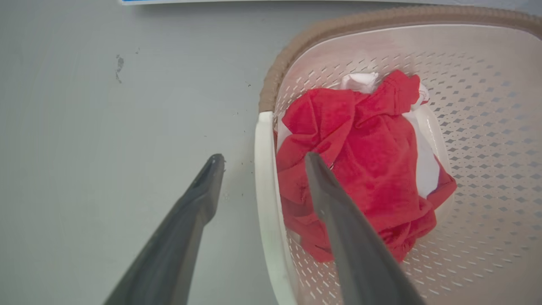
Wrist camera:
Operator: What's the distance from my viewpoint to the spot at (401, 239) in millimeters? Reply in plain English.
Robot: Roughly 213 mm from the viewpoint.
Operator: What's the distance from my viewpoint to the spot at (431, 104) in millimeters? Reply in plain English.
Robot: Roughly 260 mm from the viewpoint.
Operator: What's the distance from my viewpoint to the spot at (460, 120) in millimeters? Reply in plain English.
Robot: Roughly 239 mm from the viewpoint.
